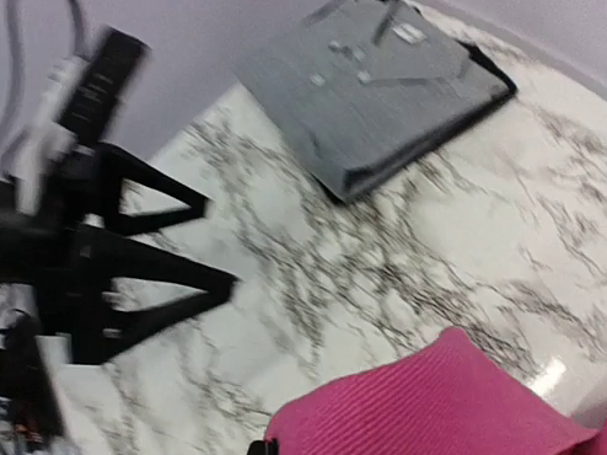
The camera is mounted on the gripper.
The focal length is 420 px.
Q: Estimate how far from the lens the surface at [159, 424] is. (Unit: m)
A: 0.370 m
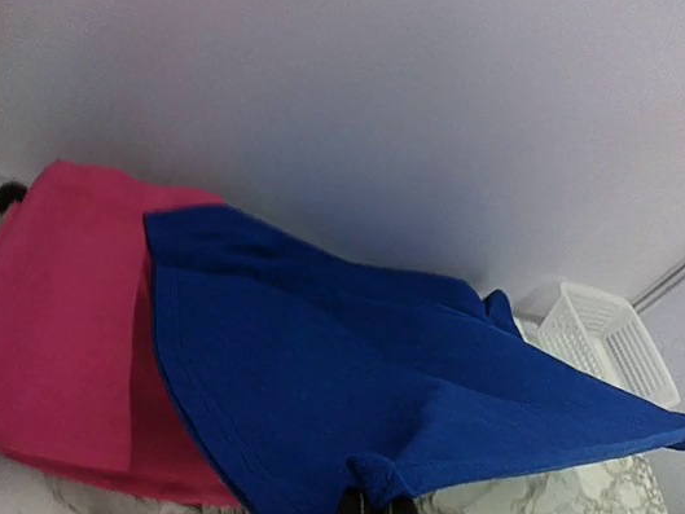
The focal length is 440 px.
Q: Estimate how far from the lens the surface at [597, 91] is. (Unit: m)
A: 0.421 m
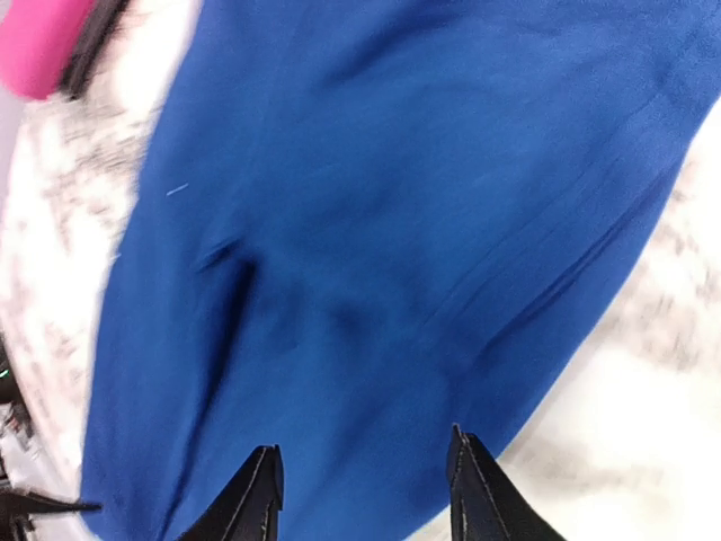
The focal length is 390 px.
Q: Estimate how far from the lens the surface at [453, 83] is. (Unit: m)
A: 0.123 m
